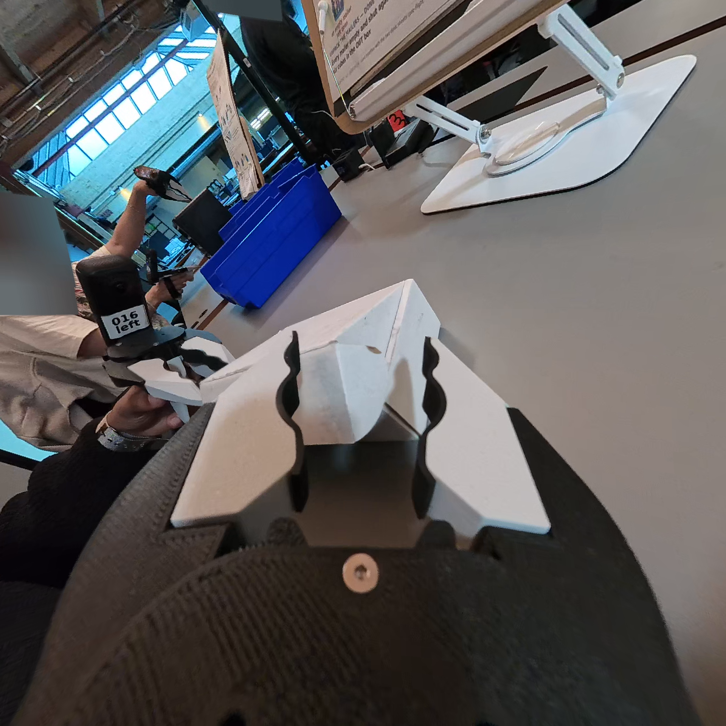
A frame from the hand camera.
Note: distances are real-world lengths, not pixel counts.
How far are pixel <274, 399> and pixel <653, 67> from each other? A rough figure will do. Reply in plain English.

I'd say 46 centimetres.

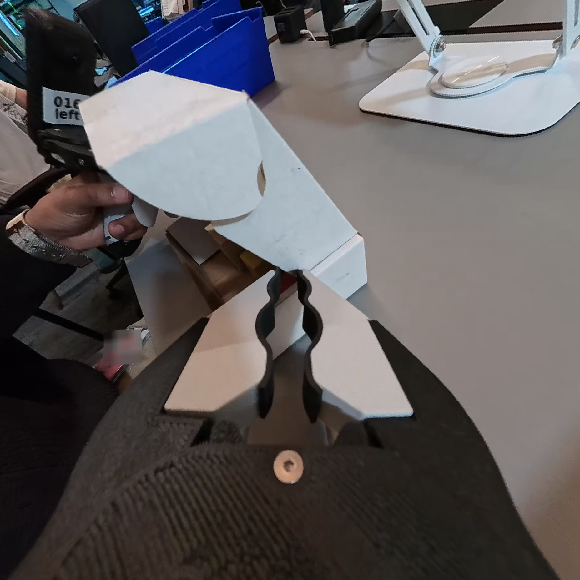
How far are pixel <436, 325> and pixel <125, 270> from each other? A rough figure will do. Reply in plain English.

I'd say 173 centimetres.

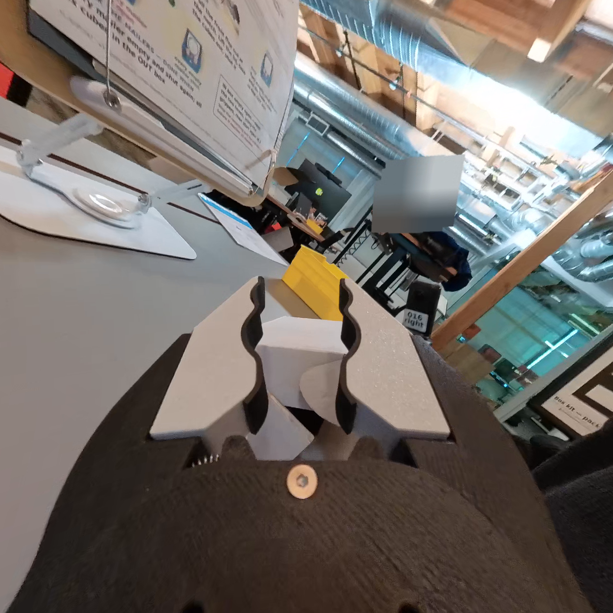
How far are pixel <430, 12> and pixel <113, 416> from each other? A rough figure will do. Reply in plain English.

I'd say 349 centimetres.

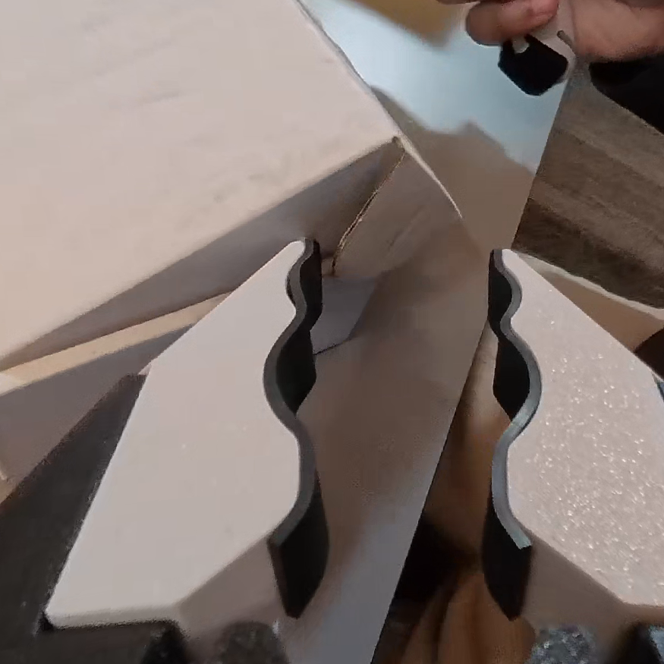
How far are pixel <392, 171> and pixel <99, 283> from each other? A rough figure will do. Reply in plain English.

I'd say 7 centimetres.

